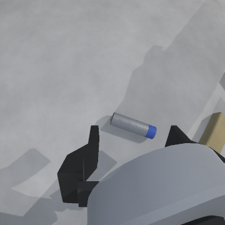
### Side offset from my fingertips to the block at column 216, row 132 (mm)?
Right 118 mm.

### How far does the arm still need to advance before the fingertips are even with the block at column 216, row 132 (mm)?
17 mm.

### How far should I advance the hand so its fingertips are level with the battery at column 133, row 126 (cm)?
2.9 cm.

